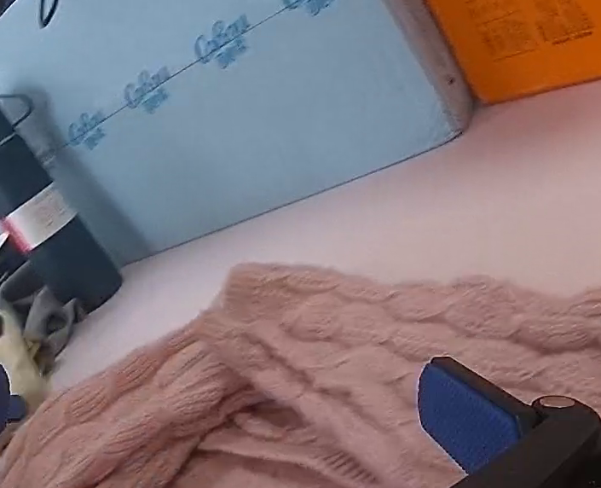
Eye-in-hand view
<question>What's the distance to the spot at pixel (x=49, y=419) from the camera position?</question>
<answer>Around 29.9 cm</answer>
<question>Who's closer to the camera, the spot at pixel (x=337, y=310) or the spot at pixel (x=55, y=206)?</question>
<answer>The spot at pixel (x=337, y=310)</answer>
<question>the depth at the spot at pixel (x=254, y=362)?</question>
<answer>Around 25.5 cm</answer>
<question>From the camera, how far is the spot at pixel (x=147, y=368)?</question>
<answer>Around 29.0 cm</answer>
